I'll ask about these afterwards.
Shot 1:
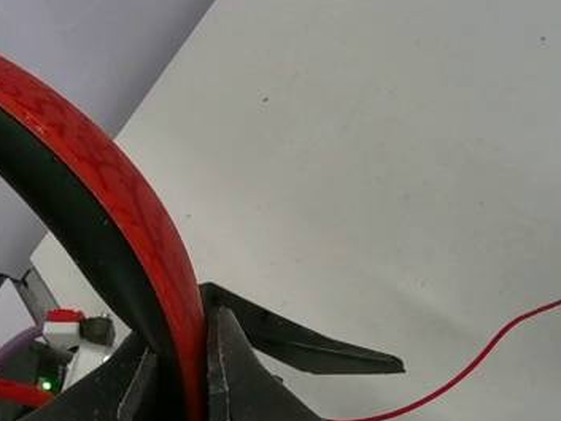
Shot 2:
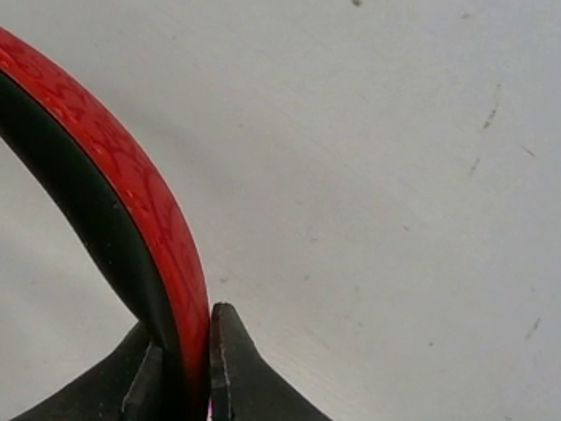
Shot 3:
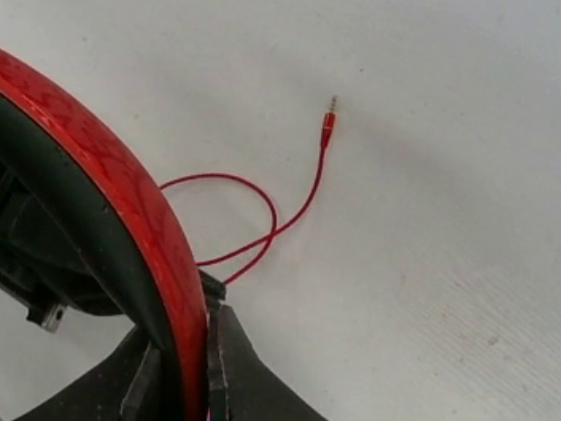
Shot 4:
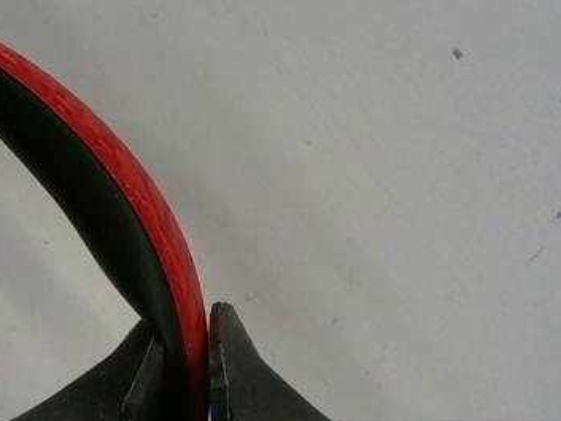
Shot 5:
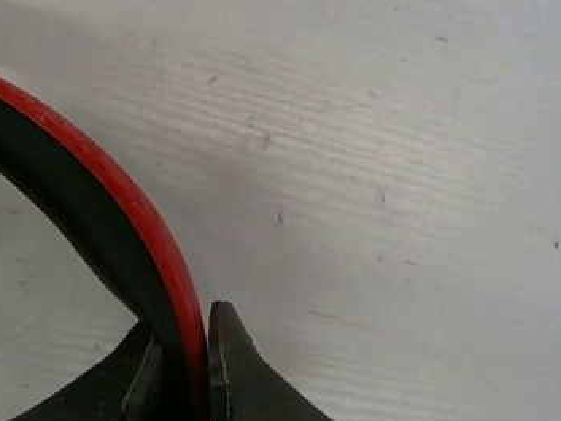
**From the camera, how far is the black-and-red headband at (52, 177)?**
11.0 cm

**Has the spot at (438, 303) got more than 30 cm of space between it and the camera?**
No

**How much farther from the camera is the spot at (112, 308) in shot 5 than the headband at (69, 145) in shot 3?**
7.1 cm

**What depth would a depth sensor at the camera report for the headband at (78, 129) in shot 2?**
10.6 cm

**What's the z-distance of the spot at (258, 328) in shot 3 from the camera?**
42.3 cm

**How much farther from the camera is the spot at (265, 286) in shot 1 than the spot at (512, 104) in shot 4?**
23.2 cm

